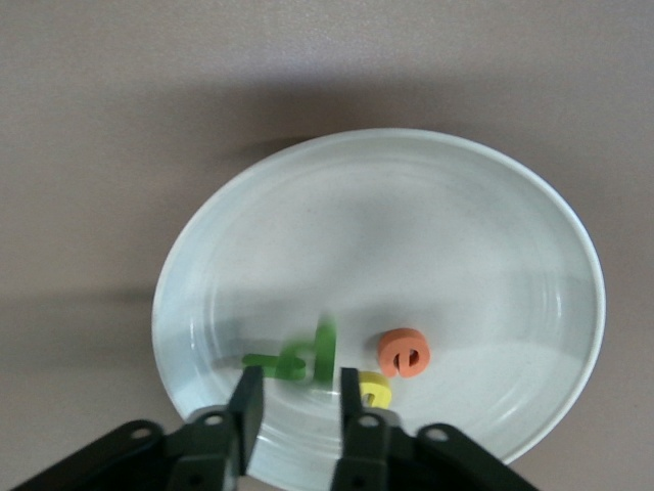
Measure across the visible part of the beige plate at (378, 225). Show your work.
Real size ≈ 19.1 cm
Edge pixels: (152, 338), (600, 273)
Size in pixels = √((600 − 152)² + (338 − 273)²) = 453 px
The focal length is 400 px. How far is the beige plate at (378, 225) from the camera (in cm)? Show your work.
Distance = focal length × real size ÷ size in pixels = 400 × 19.1 ÷ 453 = 16.9 cm
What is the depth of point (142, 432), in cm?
10.9
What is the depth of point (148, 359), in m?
0.21
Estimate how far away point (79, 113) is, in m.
0.16
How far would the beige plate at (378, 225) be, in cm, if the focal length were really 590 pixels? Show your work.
Distance = focal length × real size ÷ size in pixels = 590 × 19.1 ÷ 453 = 24.9 cm
